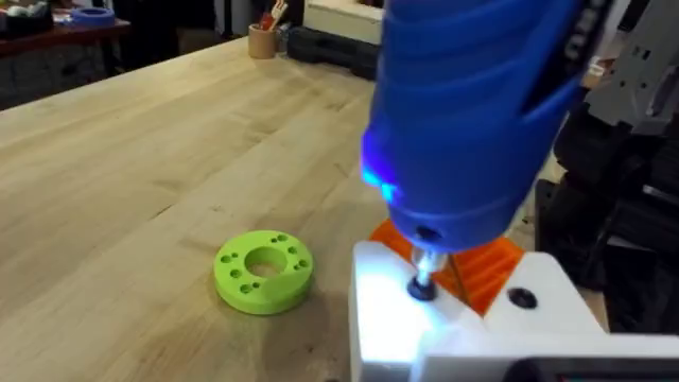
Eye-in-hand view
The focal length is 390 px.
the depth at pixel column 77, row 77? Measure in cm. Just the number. 220
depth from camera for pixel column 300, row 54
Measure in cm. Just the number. 87
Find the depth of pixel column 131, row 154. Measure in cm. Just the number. 48
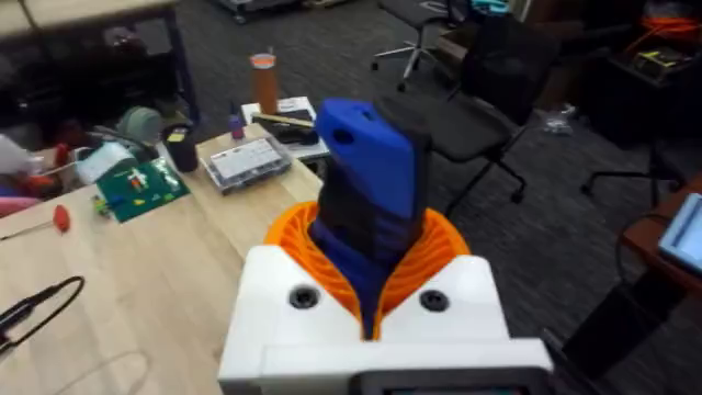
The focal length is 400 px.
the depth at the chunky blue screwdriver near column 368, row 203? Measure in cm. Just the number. 16
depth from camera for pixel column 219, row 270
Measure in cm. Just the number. 80
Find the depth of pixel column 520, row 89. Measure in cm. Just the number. 199
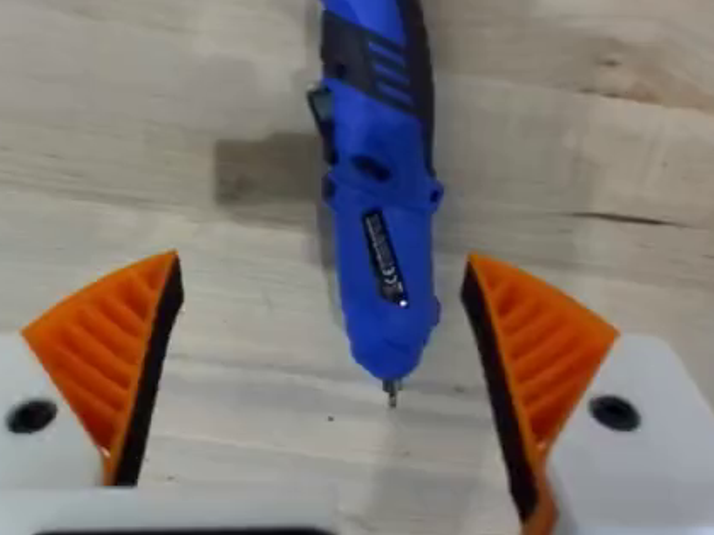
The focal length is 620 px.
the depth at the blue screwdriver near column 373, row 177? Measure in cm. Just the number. 27
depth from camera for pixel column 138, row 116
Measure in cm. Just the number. 29
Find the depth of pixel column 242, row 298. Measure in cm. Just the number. 34
